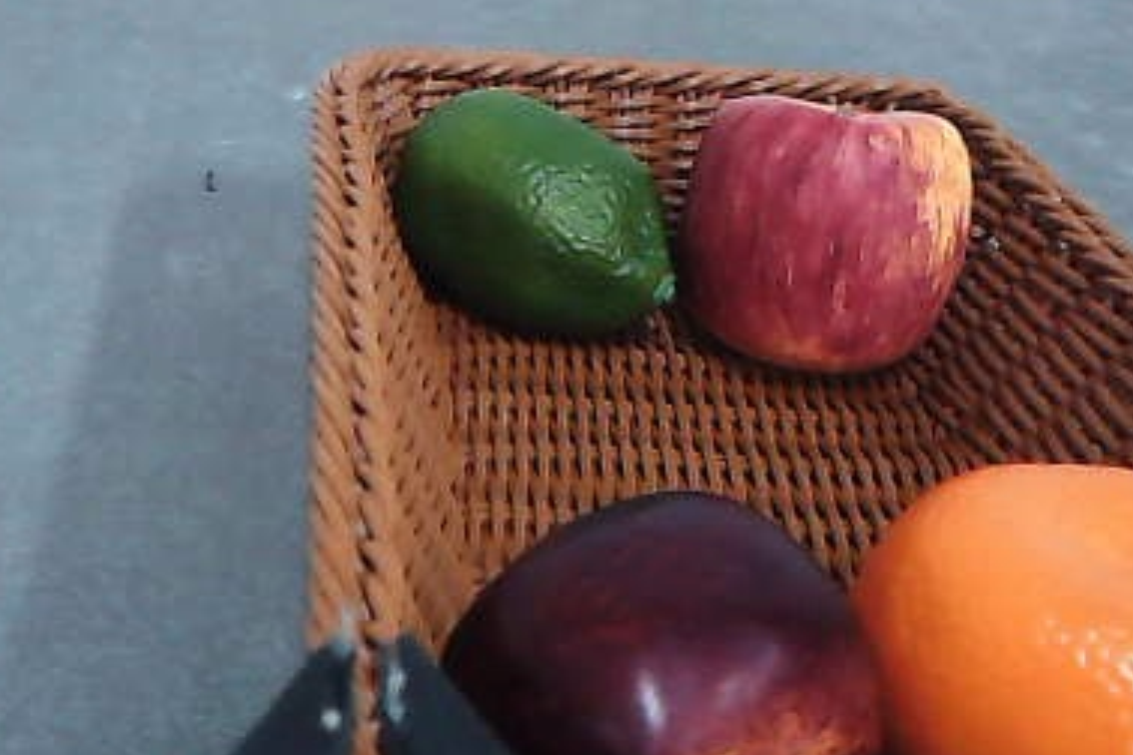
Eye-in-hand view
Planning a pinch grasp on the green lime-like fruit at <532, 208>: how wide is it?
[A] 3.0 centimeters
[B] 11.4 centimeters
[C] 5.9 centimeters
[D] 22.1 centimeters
[C] 5.9 centimeters
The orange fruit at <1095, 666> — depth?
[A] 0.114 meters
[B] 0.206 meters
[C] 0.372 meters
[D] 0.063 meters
[B] 0.206 meters
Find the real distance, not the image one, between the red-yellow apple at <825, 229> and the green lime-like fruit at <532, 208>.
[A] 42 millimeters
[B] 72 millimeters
[B] 72 millimeters
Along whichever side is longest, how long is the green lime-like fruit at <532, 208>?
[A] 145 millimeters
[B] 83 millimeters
[B] 83 millimeters
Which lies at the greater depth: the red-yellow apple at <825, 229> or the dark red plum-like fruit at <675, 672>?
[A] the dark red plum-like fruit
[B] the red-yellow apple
[B] the red-yellow apple
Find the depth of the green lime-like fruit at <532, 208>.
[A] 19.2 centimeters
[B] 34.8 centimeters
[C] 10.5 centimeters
[B] 34.8 centimeters
